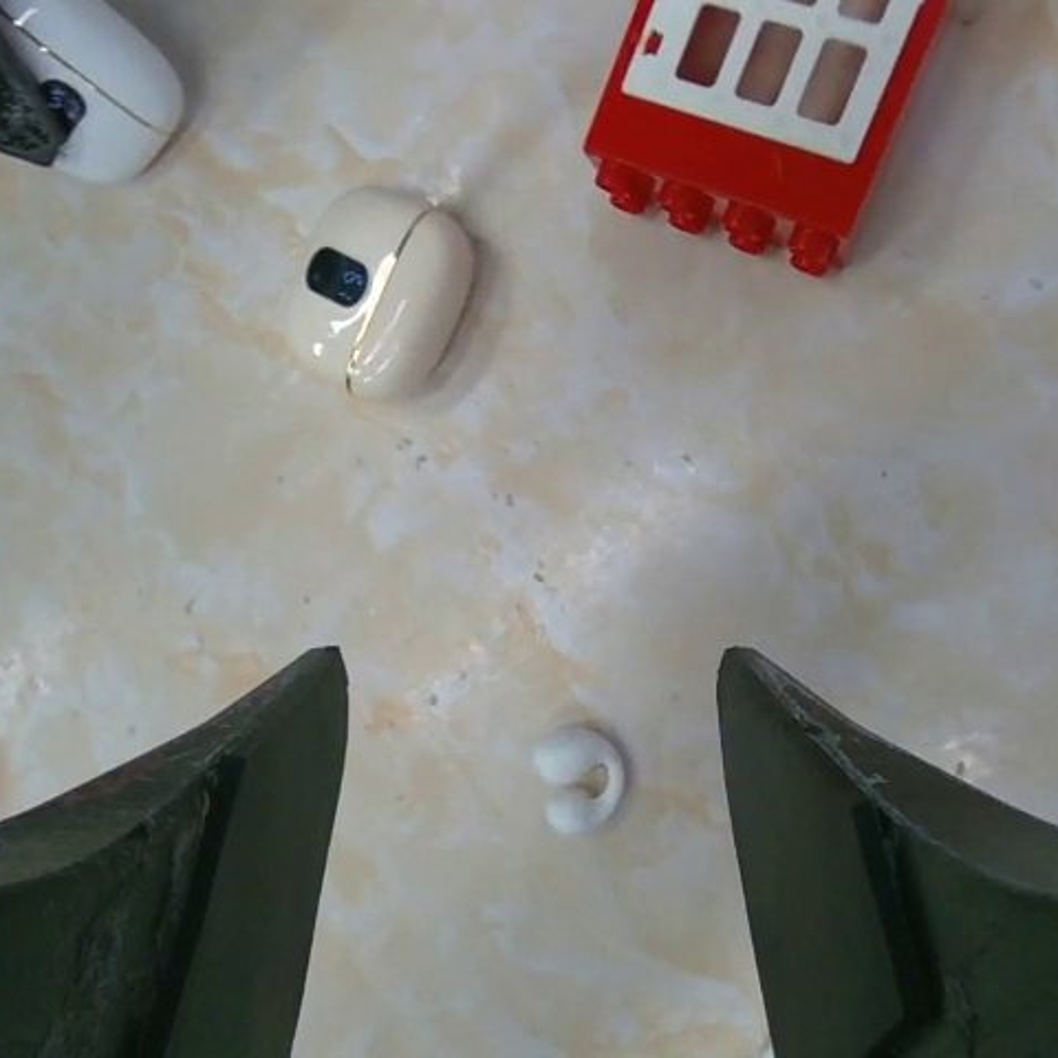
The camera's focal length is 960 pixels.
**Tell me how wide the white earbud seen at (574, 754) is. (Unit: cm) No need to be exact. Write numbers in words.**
Two centimetres.

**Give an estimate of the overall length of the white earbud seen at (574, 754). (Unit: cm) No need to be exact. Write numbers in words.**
Three centimetres.

